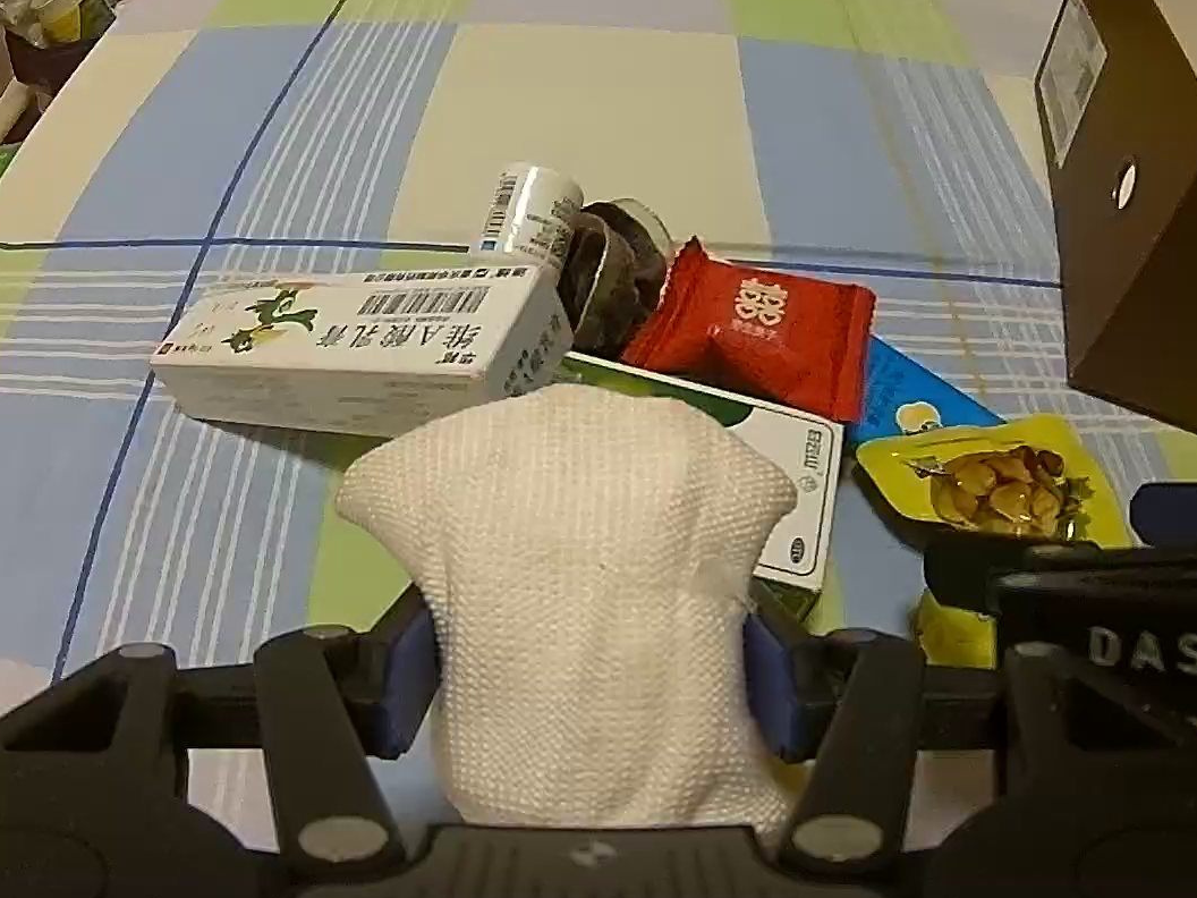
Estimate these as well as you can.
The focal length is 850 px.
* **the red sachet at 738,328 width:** 37 millimetres
